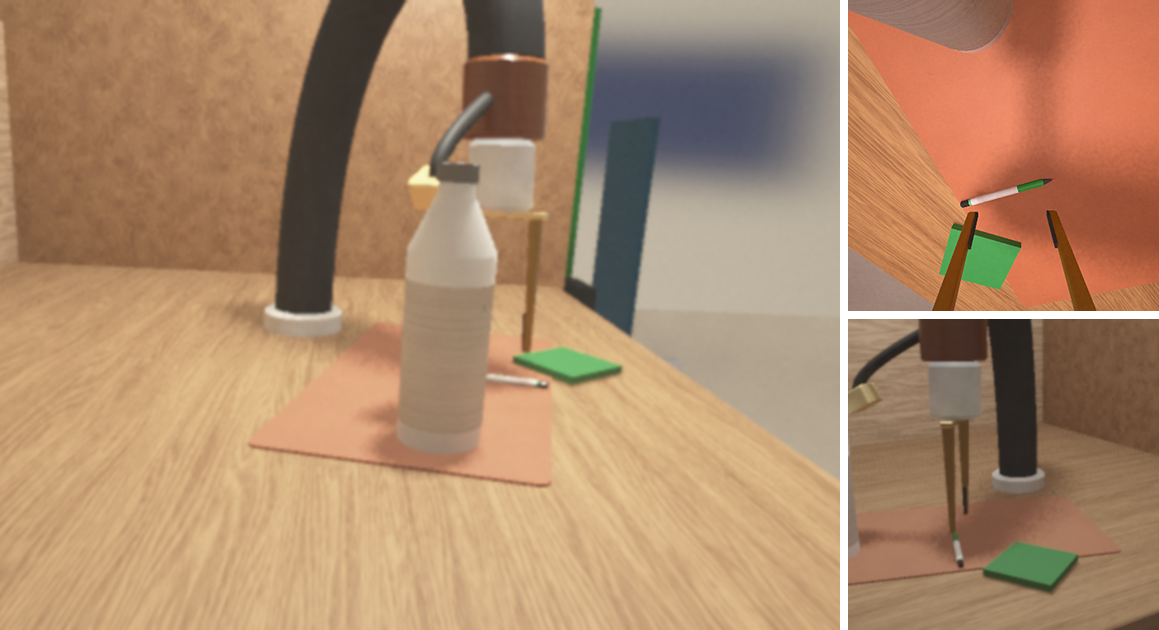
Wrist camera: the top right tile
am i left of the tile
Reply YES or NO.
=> NO
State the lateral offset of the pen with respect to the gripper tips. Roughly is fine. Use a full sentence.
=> To line the gripper up with the pen, it needs to move 7mm to the left.
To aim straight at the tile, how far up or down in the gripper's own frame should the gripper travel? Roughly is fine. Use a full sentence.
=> According to the wrist camera, the tile sits relative to the claw's center line at 85mm down.
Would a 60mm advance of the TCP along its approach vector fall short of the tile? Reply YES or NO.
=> NO
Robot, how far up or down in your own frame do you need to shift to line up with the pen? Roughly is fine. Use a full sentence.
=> In the wrist camera image, the vertical offset of the pen from the gripper's pointing line is 4mm up.
